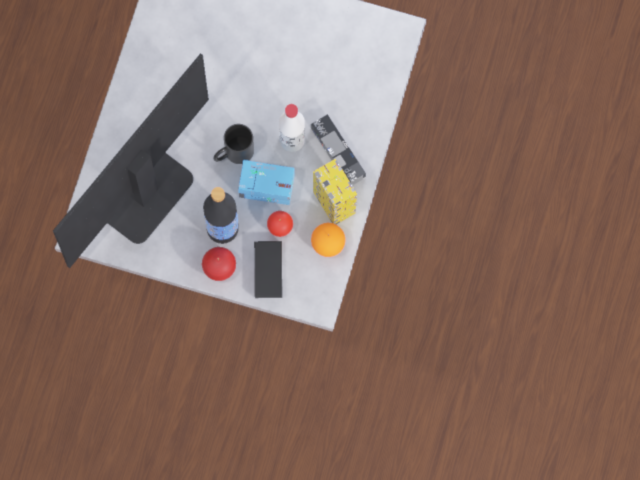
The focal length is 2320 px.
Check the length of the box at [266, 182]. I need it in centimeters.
About 12cm.

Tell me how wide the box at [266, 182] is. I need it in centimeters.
About 9cm.

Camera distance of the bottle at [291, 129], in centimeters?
About 539cm.

